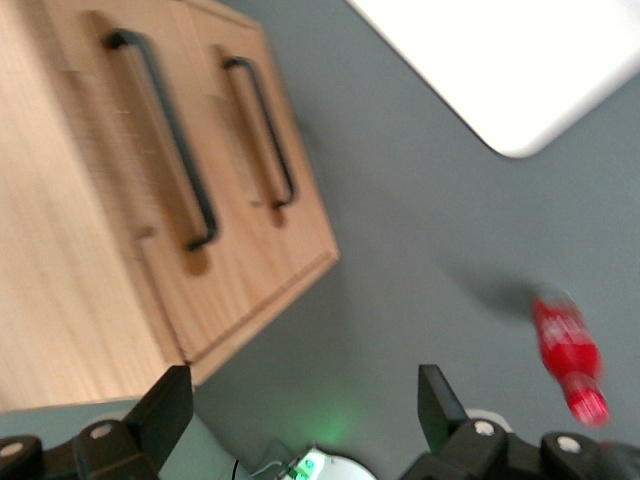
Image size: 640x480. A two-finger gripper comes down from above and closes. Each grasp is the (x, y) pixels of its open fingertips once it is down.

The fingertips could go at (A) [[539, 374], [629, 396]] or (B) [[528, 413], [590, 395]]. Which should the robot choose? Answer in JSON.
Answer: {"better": "A", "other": "finger_hits_object"}

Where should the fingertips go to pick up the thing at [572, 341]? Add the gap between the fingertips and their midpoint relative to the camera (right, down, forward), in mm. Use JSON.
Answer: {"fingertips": [[538, 387], [626, 387]], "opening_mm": 67, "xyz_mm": [229, 132, 342]}

